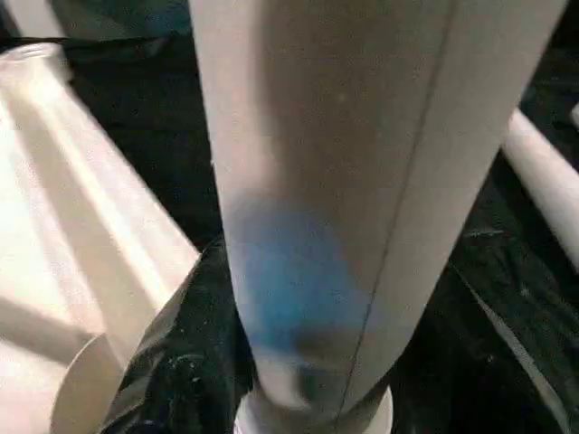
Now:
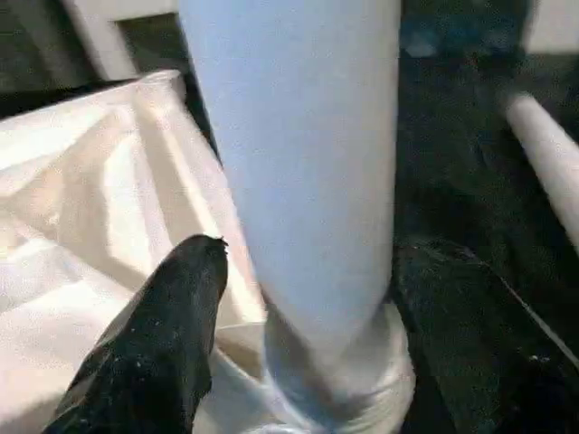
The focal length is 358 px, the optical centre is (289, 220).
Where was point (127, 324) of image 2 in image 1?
on the gripper
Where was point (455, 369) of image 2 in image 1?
on the gripper
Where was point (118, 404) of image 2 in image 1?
on the gripper
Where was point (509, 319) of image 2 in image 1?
on the gripper
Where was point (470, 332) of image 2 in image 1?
on the gripper
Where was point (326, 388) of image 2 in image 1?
out of view
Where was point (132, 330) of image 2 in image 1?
on the gripper
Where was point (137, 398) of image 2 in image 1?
on the gripper
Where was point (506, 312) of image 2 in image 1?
on the gripper
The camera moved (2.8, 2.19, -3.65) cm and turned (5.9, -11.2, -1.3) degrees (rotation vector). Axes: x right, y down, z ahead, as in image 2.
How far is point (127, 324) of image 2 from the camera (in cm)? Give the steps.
In image 1: it moves with the camera, so can't triangulate
Depth by eye ≈ 6.5 cm
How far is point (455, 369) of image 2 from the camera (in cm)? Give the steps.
In image 1: it moves with the camera, so can't triangulate
Depth by eye ≈ 7.2 cm
